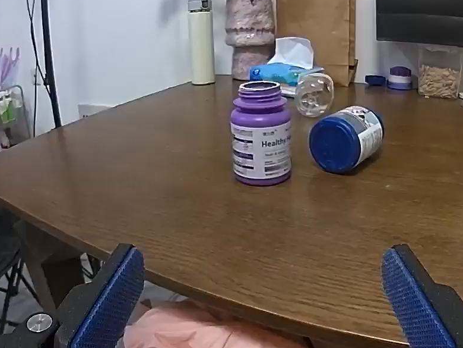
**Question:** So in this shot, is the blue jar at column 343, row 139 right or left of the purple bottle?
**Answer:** right

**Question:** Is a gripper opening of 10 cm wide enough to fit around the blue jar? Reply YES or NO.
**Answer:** YES.

